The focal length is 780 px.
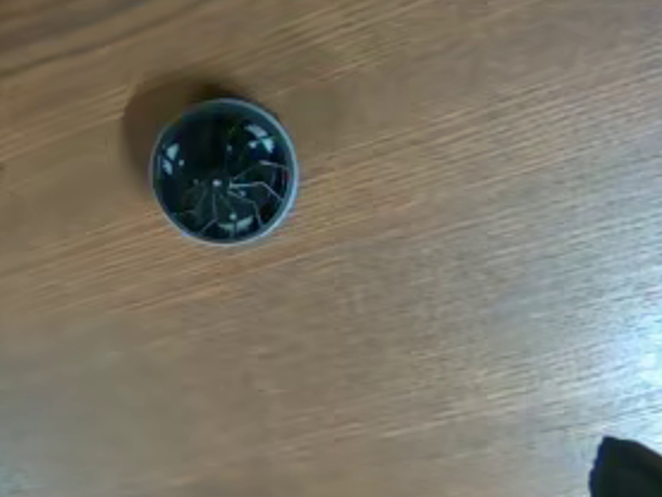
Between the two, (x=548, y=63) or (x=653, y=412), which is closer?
(x=548, y=63)

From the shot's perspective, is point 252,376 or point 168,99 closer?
point 168,99

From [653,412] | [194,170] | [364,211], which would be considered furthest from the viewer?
[653,412]

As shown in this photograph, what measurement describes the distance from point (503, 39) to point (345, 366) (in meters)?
0.134

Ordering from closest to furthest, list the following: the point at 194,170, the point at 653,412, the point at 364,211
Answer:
1. the point at 194,170
2. the point at 364,211
3. the point at 653,412

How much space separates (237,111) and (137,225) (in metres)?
0.067

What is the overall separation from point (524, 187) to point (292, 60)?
9.5cm

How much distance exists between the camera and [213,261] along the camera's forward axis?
0.302 metres

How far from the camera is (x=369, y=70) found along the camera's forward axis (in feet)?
0.933

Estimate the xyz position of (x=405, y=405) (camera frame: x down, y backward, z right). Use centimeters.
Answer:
(6.0, -31.7, 2.7)

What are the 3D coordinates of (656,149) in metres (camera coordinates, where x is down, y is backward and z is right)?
(-0.035, -0.293, 0.110)

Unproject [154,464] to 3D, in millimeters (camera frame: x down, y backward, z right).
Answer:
(91, -324, -75)

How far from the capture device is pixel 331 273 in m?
0.303

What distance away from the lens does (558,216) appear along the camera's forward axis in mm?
299

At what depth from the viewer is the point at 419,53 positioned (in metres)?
0.283

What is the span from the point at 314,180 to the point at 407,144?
36 mm

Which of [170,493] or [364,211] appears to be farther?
[170,493]

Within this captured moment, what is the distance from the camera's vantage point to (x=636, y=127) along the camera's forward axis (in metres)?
0.291

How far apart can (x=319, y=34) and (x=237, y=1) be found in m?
0.032

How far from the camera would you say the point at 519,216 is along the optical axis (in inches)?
11.76

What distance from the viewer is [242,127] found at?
0.873 ft

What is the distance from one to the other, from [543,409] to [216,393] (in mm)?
125

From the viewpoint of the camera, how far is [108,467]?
0.324 metres
